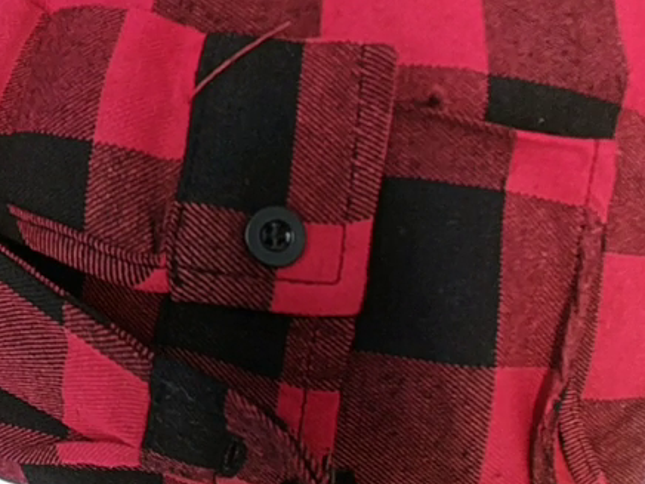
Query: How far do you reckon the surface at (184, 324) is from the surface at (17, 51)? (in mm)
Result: roughly 80 millimetres
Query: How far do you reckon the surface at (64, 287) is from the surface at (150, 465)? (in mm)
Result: roughly 45 millimetres
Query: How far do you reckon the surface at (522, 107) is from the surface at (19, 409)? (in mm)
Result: roughly 139 millimetres
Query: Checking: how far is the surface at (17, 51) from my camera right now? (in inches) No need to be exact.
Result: roughly 4 inches
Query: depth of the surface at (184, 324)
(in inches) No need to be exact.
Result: roughly 4 inches
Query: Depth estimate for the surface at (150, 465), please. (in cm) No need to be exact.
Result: roughly 10 centimetres
